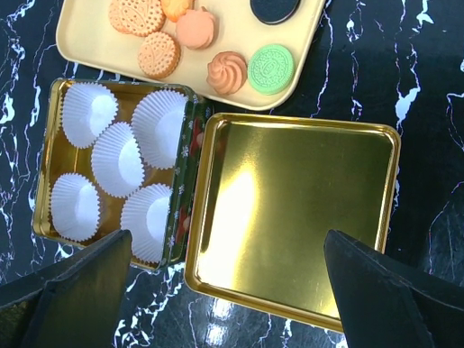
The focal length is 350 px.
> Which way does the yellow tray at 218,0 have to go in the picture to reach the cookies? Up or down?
Down
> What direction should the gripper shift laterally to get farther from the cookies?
Right
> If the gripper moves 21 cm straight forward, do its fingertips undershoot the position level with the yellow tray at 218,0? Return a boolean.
True
